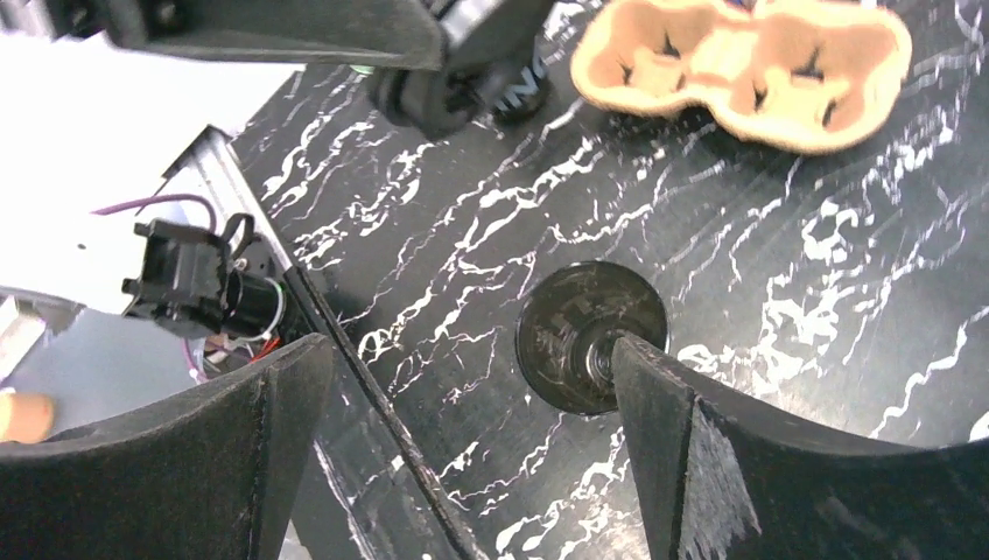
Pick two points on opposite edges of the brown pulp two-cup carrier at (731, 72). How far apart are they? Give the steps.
Real size ≈ 21.6 cm
Endpoints: (571, 63), (901, 82)
Size in pixels = √((901 − 571)² + (82 − 63)²) = 331 px
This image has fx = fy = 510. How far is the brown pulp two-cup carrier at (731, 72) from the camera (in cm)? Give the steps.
Depth = focal length × real size / size in pixels = 510 × 21.6 / 331 = 33.3 cm
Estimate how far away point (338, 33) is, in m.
0.146
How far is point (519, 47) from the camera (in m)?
0.189
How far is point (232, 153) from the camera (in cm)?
63.3
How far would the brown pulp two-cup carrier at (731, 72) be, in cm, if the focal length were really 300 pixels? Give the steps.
Depth = focal length × real size / size in pixels = 300 × 21.6 / 331 = 19.6 cm
